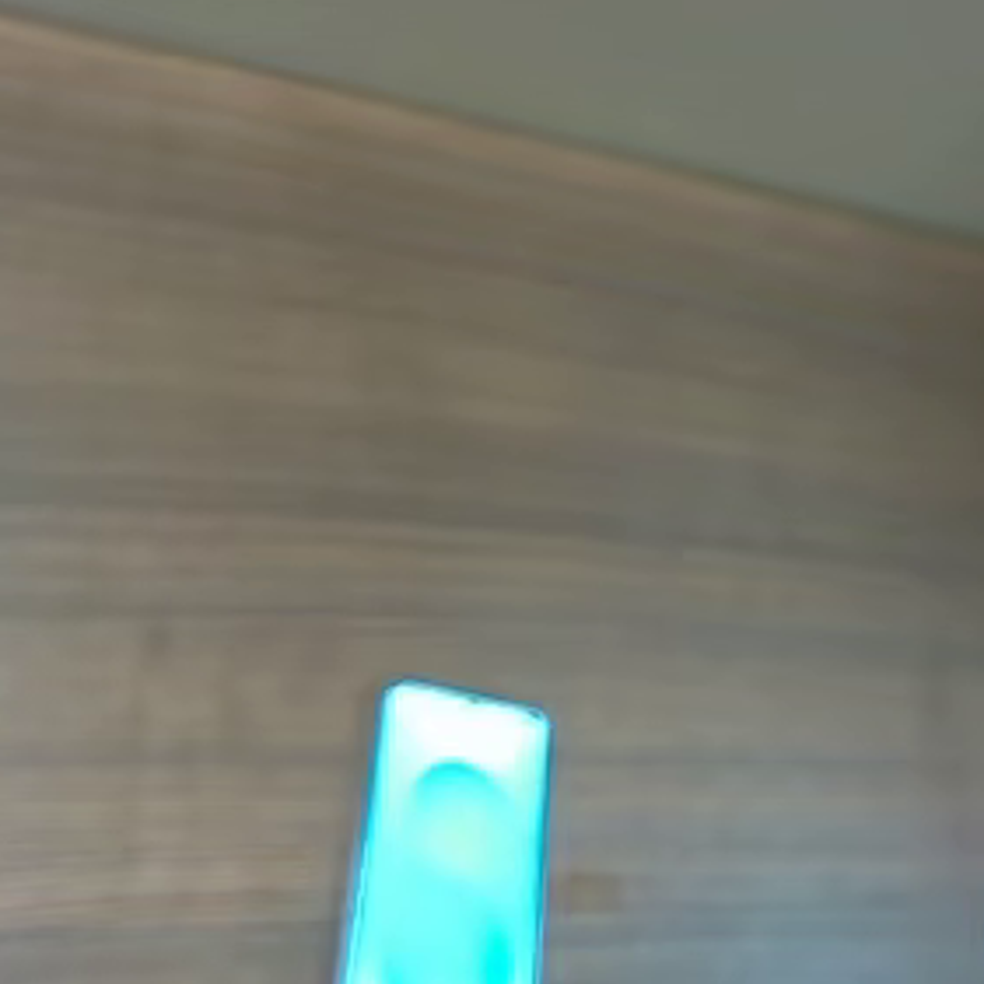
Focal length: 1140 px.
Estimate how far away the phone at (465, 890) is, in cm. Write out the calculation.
Physical size: about 7.3 cm
Edge pixels: (350, 882), (542, 896)
Apparent size = sqrt((542 - 350)^2 + (896 - 882)^2) = 193 px
Depth = focal length * physical size / apparent size = 1140 * 7.3 / 193 = 43.1 cm
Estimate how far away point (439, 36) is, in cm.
54.7
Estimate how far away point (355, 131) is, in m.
0.563
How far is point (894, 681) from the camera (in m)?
0.541
